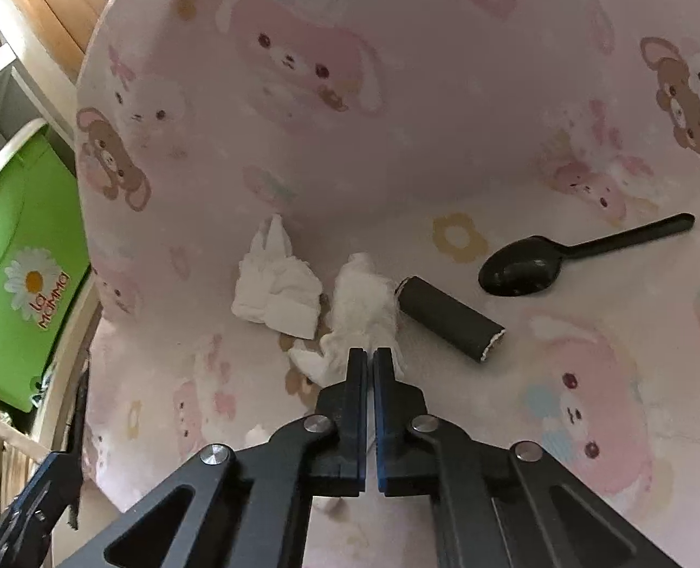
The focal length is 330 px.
The dark tube located at (451, 318) has a depth from the camera of 13 cm.
The black spoon located at (531, 269) has a depth from the camera of 12 cm.
From the tissue wad located at (363, 313) to the black spoon located at (531, 269) it is 7 cm.
By my estimate, the point at (253, 96) is 13 cm from the camera.
The dark tube located at (451, 318) and the point at (629, 196) sit about 12 cm from each other.
